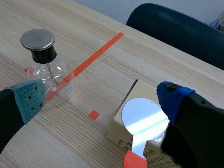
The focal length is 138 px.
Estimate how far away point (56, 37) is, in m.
0.466
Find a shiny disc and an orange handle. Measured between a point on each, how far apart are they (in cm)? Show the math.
Shiny disc: pixel (145, 117), depth ~ 20.9 cm
Orange handle: pixel (134, 161), depth ~ 16.5 cm
Gap across the image ~ 4.9 cm
Depth gap = 20.9 - 16.5 = 4.4 cm
Straight-line distance = sqrt(gap across the image**2 + depth gap**2) = sqrt(4.9**2 + 4.4**2) = 6.6 cm
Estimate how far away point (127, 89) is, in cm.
36.8
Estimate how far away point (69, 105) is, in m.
0.320
